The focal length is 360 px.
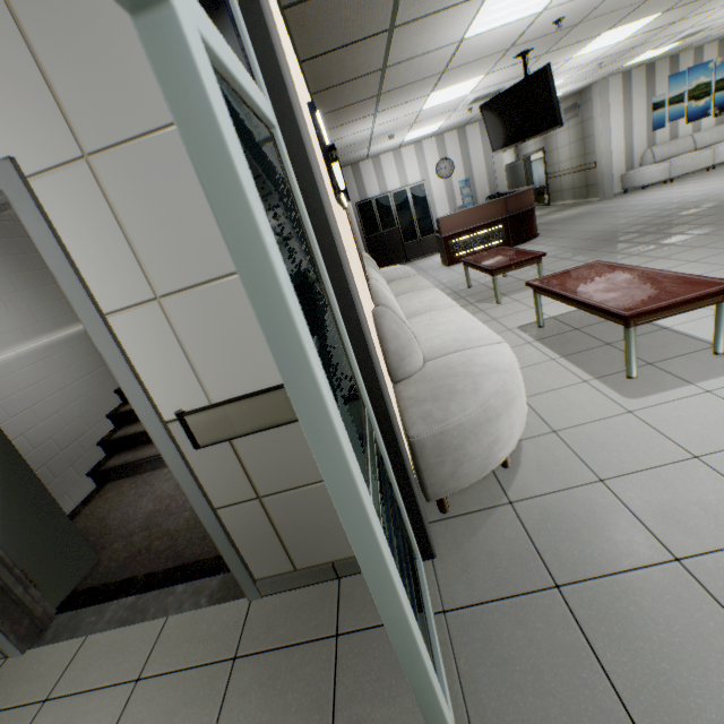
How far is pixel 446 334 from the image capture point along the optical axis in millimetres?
2900

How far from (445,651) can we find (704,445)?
1785mm

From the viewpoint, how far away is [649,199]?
930 centimetres

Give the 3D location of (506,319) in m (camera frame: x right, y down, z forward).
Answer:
(1.83, -0.54, 4.61)

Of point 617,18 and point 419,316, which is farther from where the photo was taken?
point 617,18

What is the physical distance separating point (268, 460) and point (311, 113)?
2.74 metres

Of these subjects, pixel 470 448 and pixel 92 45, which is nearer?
pixel 92 45

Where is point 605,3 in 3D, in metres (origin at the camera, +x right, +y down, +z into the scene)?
(3.25, -4.77, 4.82)

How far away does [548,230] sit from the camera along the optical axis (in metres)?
9.65

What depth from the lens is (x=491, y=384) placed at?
80.6 inches

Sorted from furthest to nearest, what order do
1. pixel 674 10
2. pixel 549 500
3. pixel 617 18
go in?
pixel 674 10 > pixel 617 18 > pixel 549 500

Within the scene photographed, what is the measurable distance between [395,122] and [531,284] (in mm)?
5746

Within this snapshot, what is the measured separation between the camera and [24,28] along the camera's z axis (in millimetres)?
1095

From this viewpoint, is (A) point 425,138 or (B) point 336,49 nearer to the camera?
(B) point 336,49

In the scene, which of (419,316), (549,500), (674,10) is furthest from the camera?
(674,10)

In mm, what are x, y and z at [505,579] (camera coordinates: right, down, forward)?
(652, 993, 1650)

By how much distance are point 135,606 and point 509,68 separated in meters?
8.76

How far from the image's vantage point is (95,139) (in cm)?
120

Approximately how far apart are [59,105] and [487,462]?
2.32 metres

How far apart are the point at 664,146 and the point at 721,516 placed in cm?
1406

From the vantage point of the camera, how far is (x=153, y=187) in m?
1.25

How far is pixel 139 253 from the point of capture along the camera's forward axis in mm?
1330

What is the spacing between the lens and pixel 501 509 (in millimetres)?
2002
